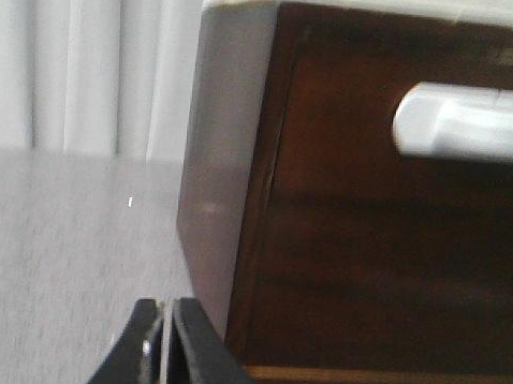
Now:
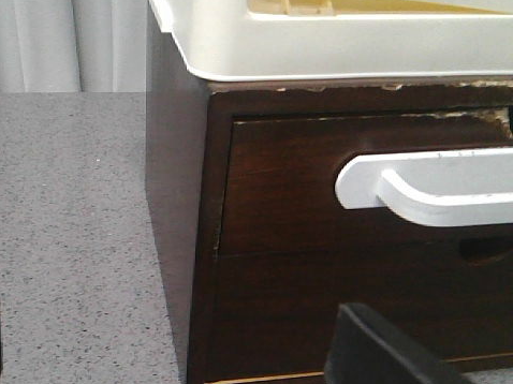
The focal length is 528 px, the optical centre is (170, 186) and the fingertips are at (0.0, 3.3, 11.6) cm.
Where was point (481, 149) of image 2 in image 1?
out of view
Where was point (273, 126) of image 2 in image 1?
[334, 47]
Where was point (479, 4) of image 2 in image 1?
out of view
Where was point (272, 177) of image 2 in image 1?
[331, 105]
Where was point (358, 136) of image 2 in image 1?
[418, 67]
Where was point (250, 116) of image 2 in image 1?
[315, 30]
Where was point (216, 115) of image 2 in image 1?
[284, 24]
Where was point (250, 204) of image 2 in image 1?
[307, 135]
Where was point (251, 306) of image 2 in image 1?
[300, 267]
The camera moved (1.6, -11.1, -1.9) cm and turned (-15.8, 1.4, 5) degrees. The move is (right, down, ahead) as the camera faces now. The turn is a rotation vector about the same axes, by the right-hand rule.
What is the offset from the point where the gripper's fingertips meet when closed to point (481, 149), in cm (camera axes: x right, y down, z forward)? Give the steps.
Match in image 1: out of view, so can't triangulate
Depth ≈ 26.4 cm
Right of the camera ≈ 15.4 cm
Down from the camera ≈ -1.8 cm
Offset = (right, down, depth) - fingertips = (15.4, -1.8, 26.4) - (0.0, 3.3, 11.6) = (15.4, -5.1, 14.8) cm
Would closing now pinch that exact spot? no
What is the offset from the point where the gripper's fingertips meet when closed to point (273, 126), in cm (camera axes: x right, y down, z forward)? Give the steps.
Match in image 1: (334, 47)
Lens distortion: small
Corrected for the turn = (334, 47) rotated by (15.8, -1.4, -5) degrees = (319, -139)
Shift in y = -139 - 126 = -265 px
Pixels from centre = -139 - 186 = -325 px
Depth = (focal length * move down - pixels from centre * move ahead) / shift = (528 * (-11.1) - (-325) * (-1.9)) / (-265) = (-5860.8 - 617.5) / (-265) = -6478.3 / (-265) = 24.4 cm
Right of the camera = (x - centre x) * depth / focal length = (273 - 170) * 24.4 / 528 = 4.8 cm
Down from the camera = (y - centre y) * depth / focal length = (126 - 186) * 24.4 / 528 = -2.8 cm
Offset = (right, down, depth) - fingertips = (4.8, -2.8, 24.4) - (0.0, 3.3, 11.6) = (4.8, -6.1, 12.8) cm
Would closing now pinch that exact spot? no
